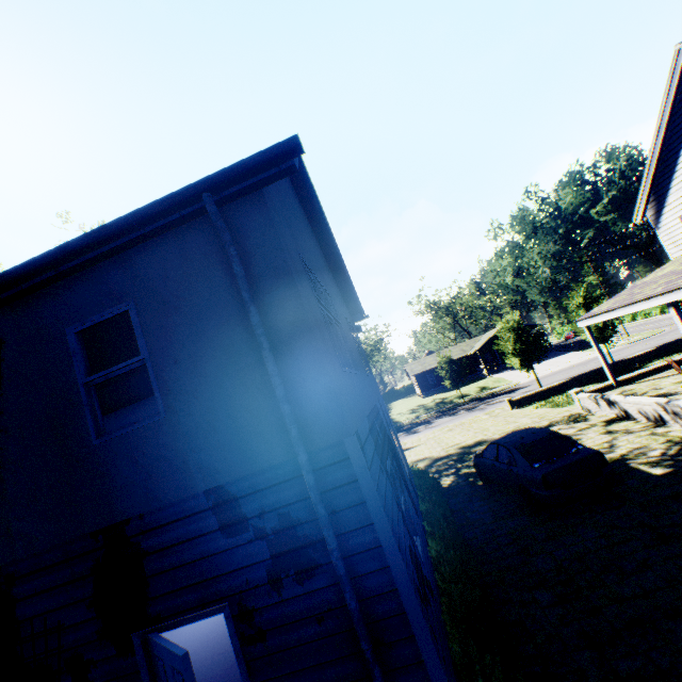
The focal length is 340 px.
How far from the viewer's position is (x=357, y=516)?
3.72m

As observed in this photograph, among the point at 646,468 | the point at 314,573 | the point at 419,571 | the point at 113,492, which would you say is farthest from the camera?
the point at 646,468

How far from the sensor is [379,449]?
5.90 metres

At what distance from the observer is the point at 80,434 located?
4.33 m

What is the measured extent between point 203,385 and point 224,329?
722mm

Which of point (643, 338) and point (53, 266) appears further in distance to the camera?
point (643, 338)

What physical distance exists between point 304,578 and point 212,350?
2.79 metres

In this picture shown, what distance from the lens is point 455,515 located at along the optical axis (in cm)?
1027

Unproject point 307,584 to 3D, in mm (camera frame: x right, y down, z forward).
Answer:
(-366, 2657, 3721)

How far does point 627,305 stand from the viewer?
12.6 meters

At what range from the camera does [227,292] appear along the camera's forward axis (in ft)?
14.0

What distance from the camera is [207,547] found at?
393cm

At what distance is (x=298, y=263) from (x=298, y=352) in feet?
5.32

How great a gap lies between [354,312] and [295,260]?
954cm

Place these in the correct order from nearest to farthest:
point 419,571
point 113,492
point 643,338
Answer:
point 113,492 → point 419,571 → point 643,338

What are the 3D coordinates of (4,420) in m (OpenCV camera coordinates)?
(-4.46, 1.05, 4.52)

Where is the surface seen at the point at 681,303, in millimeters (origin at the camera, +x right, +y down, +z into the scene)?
(51638, -5738, 51719)

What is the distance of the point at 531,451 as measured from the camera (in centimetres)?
895

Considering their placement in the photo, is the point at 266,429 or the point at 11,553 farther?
the point at 11,553

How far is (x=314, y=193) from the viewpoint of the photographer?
1092cm

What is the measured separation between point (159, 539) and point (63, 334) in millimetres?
2935

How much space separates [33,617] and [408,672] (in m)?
4.48

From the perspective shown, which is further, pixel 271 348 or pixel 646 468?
pixel 646 468
